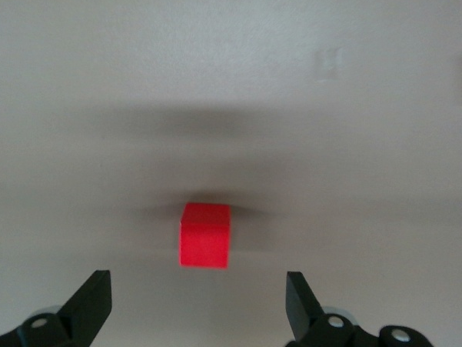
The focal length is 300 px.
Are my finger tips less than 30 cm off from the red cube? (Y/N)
Y.
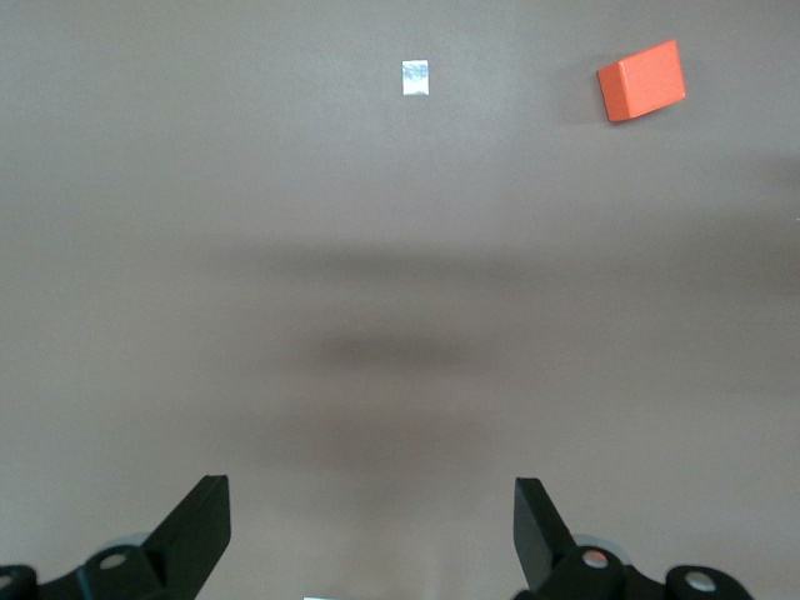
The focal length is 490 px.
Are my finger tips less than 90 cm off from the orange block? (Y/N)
Y.
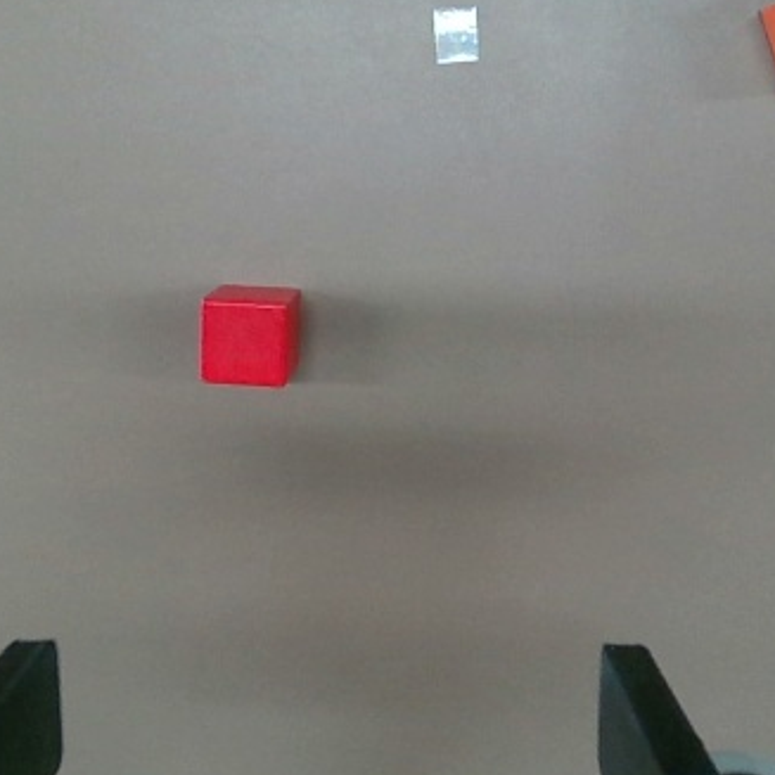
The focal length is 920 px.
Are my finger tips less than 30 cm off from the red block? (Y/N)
N.
